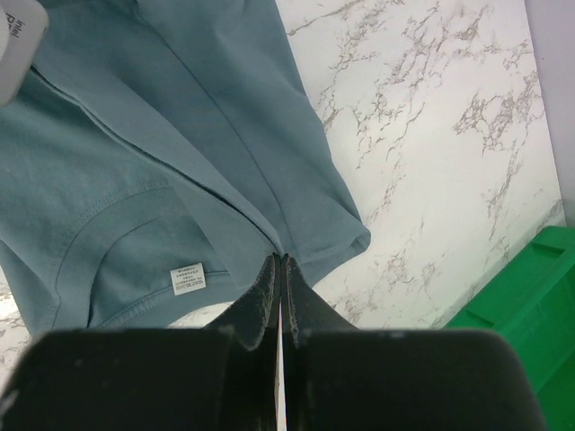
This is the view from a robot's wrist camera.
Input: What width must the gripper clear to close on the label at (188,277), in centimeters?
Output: I'd put it at 2.6 cm.
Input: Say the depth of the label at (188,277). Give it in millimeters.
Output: The label at (188,277) sits about 280 mm away.
